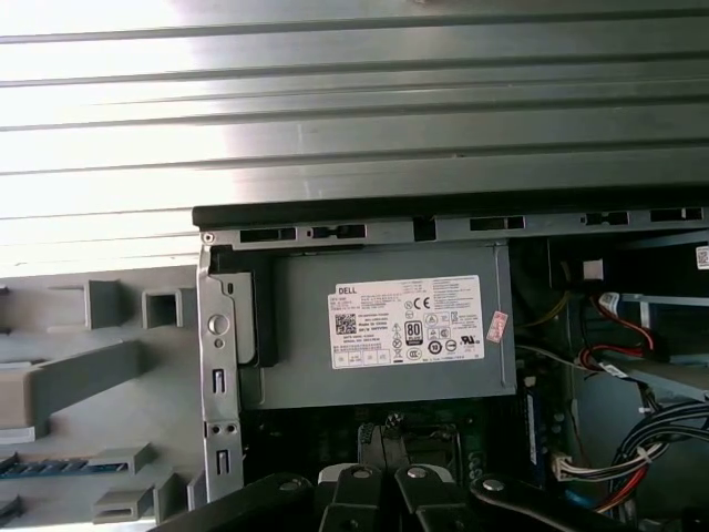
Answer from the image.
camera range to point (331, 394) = 0.220 m.
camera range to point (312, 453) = 0.358 m.
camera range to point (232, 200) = 0.380 m.
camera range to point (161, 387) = 0.368 m.
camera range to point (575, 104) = 0.387 m.
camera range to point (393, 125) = 0.384 m.
